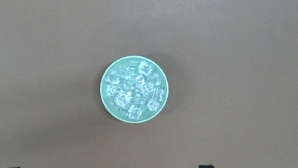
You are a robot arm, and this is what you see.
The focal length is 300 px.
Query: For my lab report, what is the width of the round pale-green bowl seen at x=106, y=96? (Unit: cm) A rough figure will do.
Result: 14 cm
